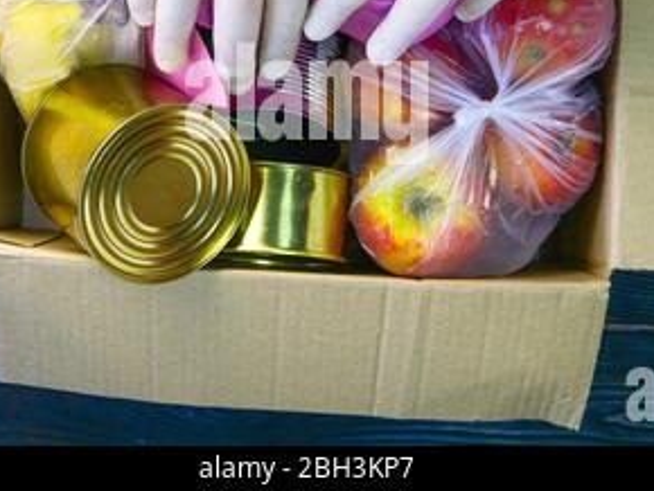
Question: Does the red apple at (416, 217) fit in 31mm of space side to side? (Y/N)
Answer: N

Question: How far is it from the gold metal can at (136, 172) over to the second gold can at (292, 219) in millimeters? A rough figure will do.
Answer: 83

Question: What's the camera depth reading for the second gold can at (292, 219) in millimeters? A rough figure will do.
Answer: 791

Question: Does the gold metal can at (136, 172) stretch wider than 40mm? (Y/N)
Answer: Y

